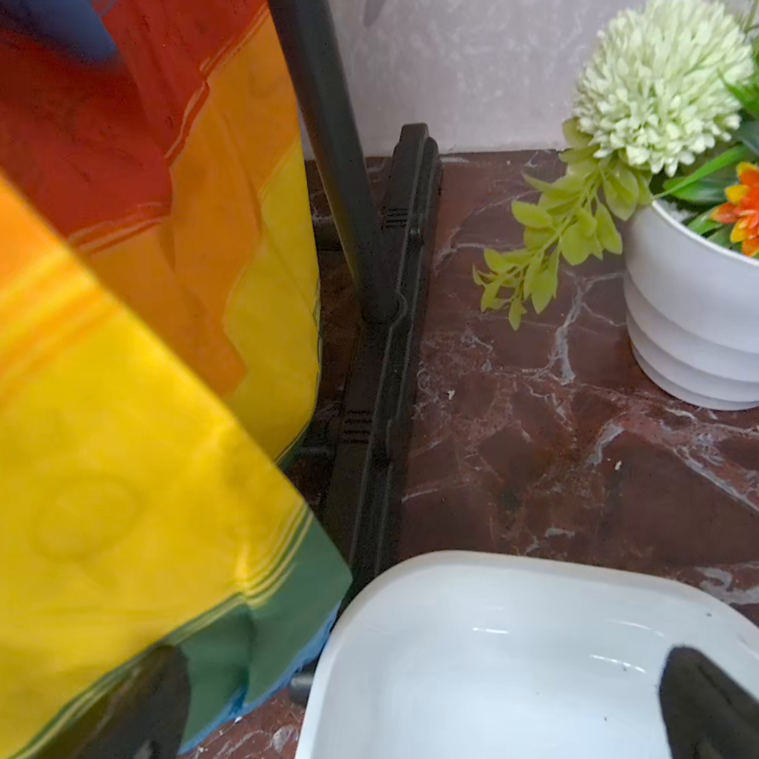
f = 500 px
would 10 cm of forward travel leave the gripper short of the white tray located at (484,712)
No.
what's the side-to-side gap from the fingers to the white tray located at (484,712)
Right 2.6 cm.
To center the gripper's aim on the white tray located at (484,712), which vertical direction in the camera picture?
Down.
